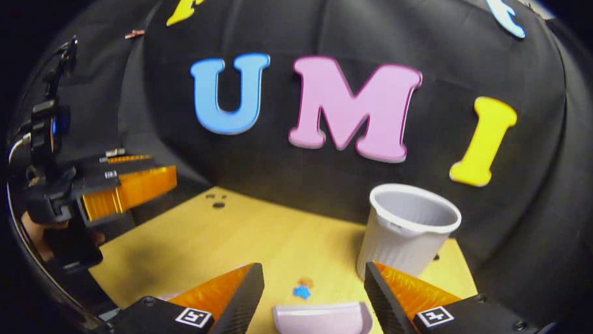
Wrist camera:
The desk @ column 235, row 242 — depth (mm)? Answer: 563 mm.
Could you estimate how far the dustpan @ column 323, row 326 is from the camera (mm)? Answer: 300 mm.
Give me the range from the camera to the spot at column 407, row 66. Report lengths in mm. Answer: 361 mm.
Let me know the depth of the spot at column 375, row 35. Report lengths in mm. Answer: 351 mm.
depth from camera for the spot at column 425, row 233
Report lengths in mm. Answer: 284 mm.
